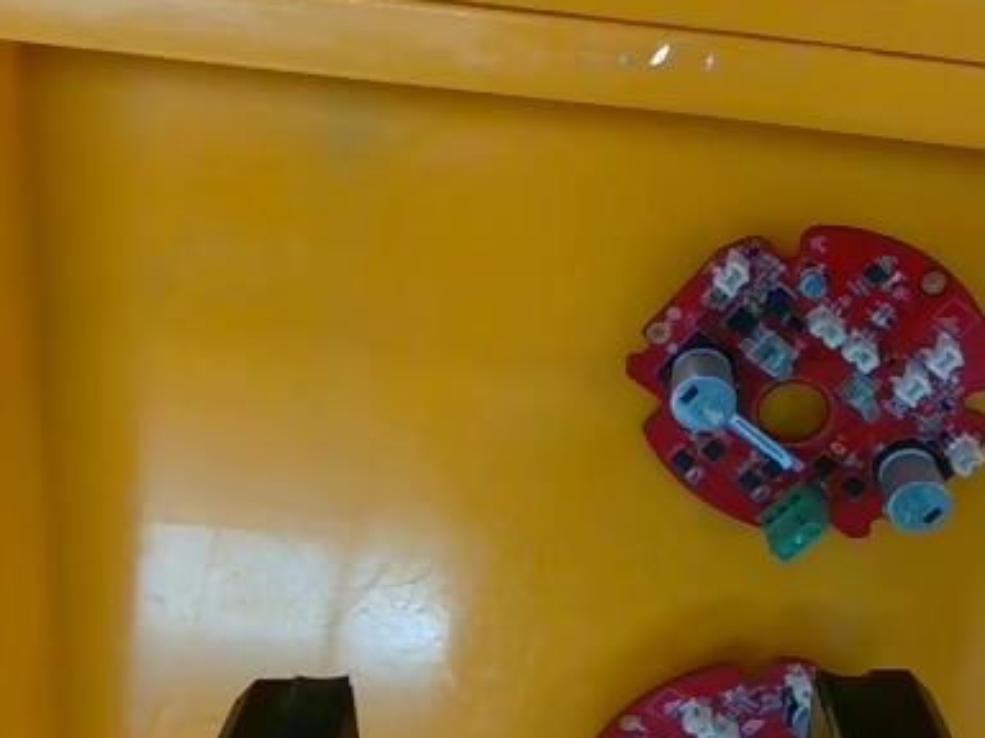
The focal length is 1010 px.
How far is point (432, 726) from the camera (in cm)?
30.1
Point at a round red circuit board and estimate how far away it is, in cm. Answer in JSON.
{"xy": [904, 311], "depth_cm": 25.2}
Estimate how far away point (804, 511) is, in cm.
27.0
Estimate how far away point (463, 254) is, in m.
0.26
